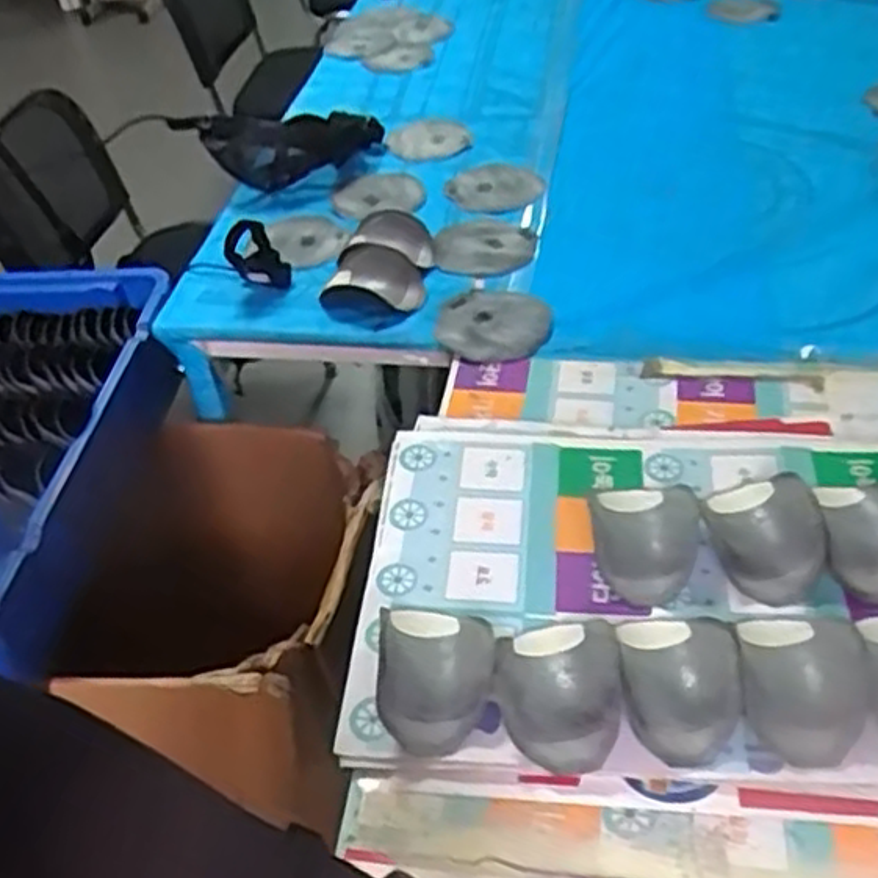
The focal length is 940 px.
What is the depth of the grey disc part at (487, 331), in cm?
118.2
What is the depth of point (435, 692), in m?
0.786
